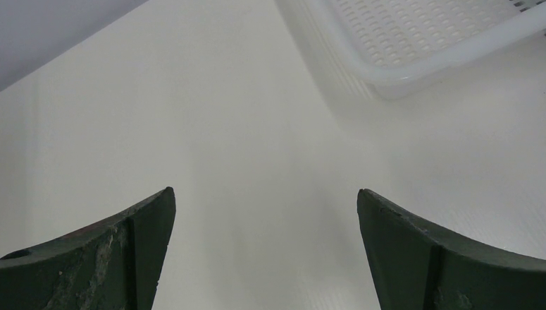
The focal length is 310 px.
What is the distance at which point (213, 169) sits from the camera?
36.2 centimetres

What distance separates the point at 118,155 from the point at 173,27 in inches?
8.41

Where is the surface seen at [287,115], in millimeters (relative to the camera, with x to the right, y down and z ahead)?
(16, -45, 352)

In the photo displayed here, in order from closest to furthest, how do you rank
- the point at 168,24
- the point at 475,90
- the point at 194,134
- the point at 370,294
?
the point at 370,294, the point at 475,90, the point at 194,134, the point at 168,24

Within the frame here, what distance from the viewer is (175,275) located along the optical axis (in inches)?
13.09

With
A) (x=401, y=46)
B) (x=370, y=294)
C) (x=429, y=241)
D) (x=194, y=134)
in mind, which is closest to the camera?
(x=429, y=241)

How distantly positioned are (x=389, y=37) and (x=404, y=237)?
30.0 cm

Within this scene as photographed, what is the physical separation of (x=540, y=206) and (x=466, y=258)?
246 millimetres

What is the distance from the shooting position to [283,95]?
36.2cm

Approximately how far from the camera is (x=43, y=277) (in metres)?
0.062

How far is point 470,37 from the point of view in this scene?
20.1 centimetres

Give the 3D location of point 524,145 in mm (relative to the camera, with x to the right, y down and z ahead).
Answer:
(219, -8, 262)

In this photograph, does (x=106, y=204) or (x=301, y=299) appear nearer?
(x=301, y=299)

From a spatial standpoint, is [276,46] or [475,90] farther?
[276,46]

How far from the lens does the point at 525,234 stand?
0.241m

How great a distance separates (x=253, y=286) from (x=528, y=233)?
0.241m

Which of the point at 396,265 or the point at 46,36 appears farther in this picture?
the point at 46,36

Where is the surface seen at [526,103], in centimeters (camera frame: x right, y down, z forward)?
(23.0, -4.7, 27.2)

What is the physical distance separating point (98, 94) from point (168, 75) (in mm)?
133

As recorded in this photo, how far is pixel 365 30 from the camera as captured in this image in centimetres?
35.0

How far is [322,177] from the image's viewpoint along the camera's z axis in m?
0.314

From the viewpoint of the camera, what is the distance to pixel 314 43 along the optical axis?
0.372 metres
